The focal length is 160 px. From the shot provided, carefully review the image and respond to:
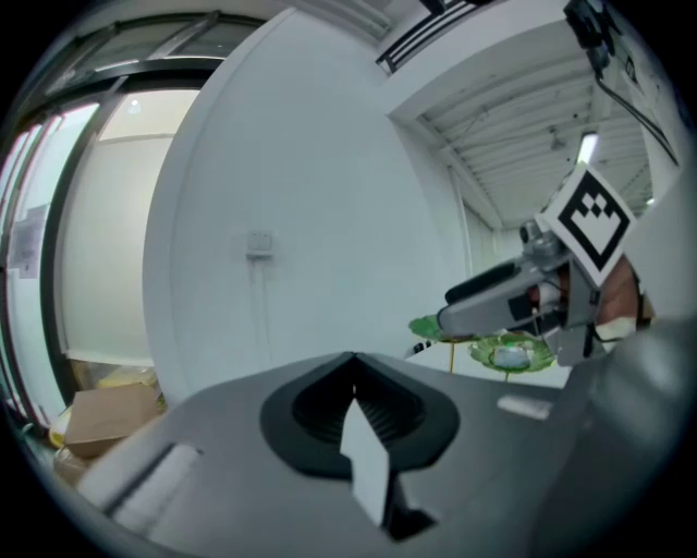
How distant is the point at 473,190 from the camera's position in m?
2.127

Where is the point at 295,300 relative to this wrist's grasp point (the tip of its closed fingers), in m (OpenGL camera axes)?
(-0.195, -0.039, -0.439)

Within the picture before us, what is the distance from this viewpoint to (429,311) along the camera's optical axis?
1029 millimetres

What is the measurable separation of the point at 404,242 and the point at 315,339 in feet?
2.313

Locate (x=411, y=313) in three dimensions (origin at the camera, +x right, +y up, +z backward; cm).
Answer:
(35.7, -23.1, -90.4)

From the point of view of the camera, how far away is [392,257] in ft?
2.769

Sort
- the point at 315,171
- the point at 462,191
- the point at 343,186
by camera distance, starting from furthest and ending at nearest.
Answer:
1. the point at 462,191
2. the point at 343,186
3. the point at 315,171

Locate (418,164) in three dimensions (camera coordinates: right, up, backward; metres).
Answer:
(0.577, 0.917, -1.163)

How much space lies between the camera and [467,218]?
8.002 ft

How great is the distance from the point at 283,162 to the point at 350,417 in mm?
874

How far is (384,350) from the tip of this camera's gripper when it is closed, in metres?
0.755

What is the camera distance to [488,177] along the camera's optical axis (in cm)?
201.8

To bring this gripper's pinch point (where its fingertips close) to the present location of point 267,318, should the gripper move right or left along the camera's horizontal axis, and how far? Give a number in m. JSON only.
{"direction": "left", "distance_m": 0.275}

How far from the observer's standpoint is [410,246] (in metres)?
0.948

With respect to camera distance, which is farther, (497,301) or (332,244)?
(332,244)

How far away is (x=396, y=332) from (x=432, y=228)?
0.834 meters

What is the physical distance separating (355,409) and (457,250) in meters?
1.629

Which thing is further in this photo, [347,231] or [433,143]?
[433,143]

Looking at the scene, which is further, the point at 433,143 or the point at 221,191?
the point at 433,143

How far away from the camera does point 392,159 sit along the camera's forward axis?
0.949 m

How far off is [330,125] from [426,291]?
1.127 m

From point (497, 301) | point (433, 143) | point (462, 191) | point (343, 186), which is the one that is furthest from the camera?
point (462, 191)

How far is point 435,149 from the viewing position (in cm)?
138.7

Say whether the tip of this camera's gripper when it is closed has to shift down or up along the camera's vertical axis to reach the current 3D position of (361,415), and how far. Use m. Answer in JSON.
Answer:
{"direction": "down", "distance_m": 0.322}

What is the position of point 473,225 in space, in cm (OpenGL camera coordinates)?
(234.0, 92.1, -261.3)

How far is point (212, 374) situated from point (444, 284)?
1.452 metres

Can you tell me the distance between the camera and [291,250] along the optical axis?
554 millimetres
